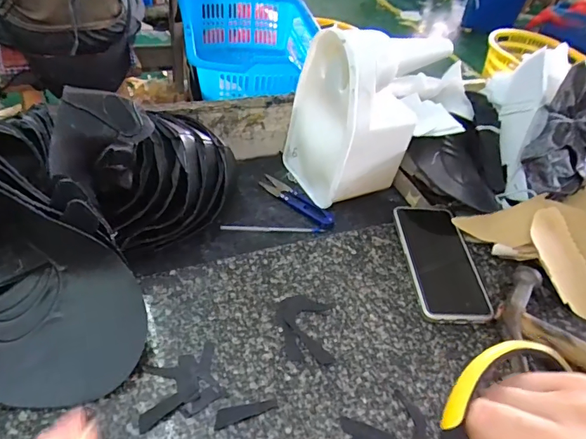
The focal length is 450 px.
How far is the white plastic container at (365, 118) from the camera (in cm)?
56.8
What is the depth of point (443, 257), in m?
0.509
